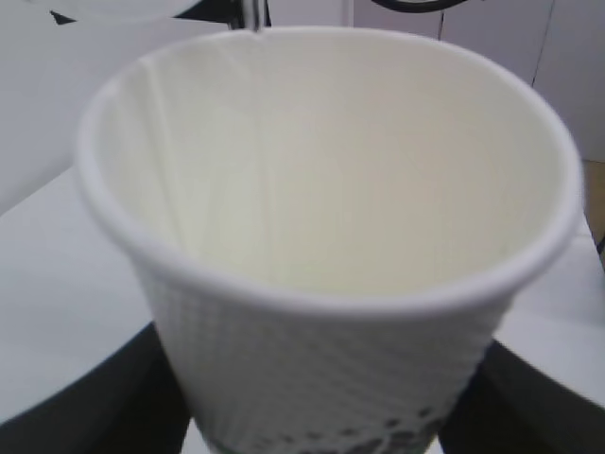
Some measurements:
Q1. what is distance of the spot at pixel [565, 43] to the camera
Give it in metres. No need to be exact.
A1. 1.40 metres.

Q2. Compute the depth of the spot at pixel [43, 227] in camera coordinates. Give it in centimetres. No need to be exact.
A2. I'd estimate 48 centimetres.

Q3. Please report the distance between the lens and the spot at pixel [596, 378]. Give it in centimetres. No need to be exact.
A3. It's about 31 centimetres away.

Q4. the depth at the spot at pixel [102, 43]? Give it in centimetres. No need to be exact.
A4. Depth: 60 centimetres.

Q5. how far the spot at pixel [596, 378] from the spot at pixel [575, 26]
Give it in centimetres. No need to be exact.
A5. I'd say 141 centimetres.

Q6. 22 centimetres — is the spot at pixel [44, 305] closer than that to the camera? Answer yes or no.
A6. No.

